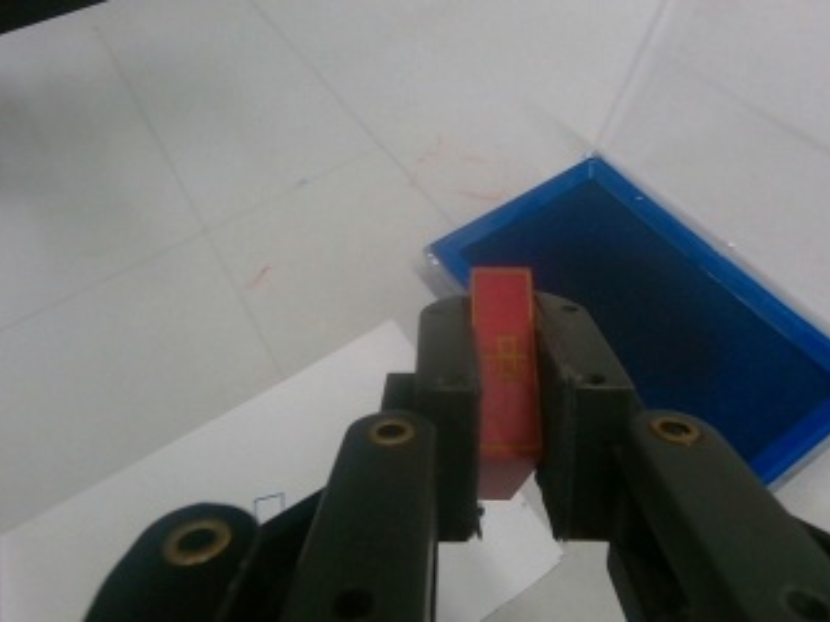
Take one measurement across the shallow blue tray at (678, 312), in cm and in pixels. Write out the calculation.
Real size: about 13.1 cm
Edges: (507, 204), (820, 439)
Apparent size = sqrt((820 - 507)^2 + (439 - 204)^2) = 391 px
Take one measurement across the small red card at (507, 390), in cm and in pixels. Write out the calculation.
Real size: about 4.1 cm
Edges: (501, 269), (513, 494)
Apparent size = sqrt((513 - 501)^2 + (494 - 269)^2) = 225 px
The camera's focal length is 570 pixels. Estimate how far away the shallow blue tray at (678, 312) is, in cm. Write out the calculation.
Depth = focal length * real size / apparent size = 570 * 13.1 / 391 = 19.1 cm
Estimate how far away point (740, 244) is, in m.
0.226
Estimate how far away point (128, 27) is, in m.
0.358
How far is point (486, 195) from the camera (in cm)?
25.1
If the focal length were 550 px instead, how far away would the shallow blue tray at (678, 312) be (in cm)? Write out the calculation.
Depth = focal length * real size / apparent size = 550 * 13.1 / 391 = 18.4 cm
